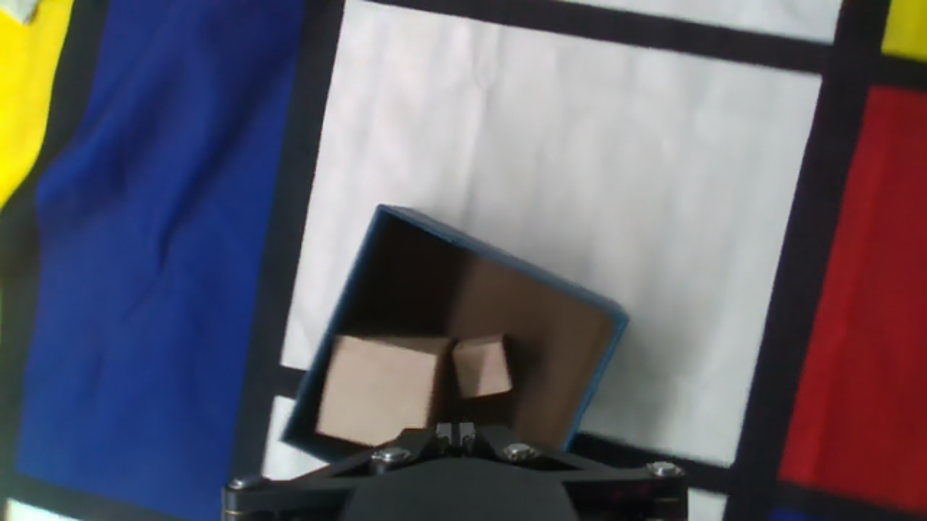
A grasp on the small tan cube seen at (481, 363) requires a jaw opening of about 3 cm.
